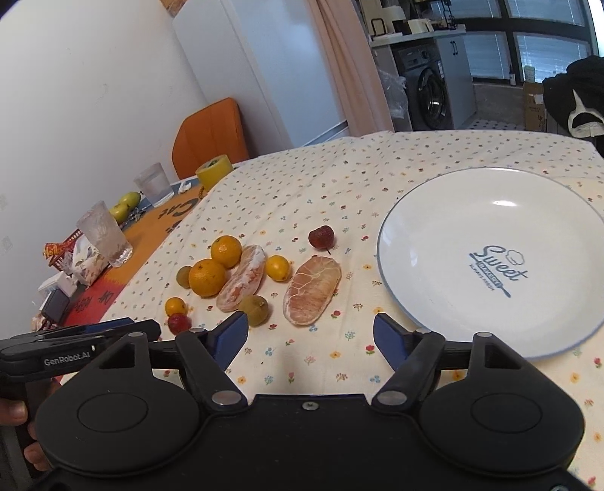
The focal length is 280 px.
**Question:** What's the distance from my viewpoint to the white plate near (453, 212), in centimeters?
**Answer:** The white plate near (453, 212) sits about 24.4 cm away.

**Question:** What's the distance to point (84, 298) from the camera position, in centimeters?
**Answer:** Looks like 44.4 cm.

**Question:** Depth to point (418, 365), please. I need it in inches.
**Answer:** The camera is 2.8 in from point (418, 365).

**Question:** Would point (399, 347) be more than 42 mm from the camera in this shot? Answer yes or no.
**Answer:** yes

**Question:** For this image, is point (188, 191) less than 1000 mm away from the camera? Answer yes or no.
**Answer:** yes

